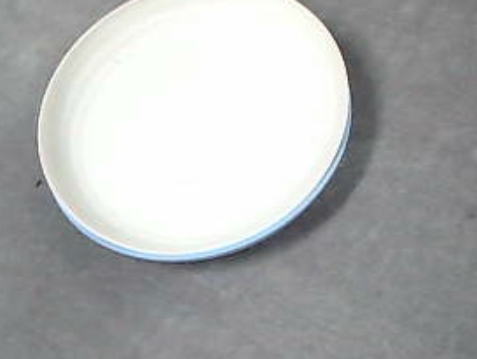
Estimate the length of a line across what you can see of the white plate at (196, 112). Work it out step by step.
Real span ≈ 20.3 cm
Edge pixels: (39, 119), (348, 119)
Span in pixels = 348 − 39 = 309 px
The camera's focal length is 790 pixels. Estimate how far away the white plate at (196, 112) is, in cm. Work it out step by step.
Distance = focal length × real span / span in pixels = 790 × 20.3 / 309 = 51.9 cm
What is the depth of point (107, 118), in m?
0.542
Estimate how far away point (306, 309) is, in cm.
44.6
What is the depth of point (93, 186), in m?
0.511
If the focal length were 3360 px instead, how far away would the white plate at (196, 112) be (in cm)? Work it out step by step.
Distance = focal length × real span / span in pixels = 3360 × 20.3 / 309 = 220.7 cm
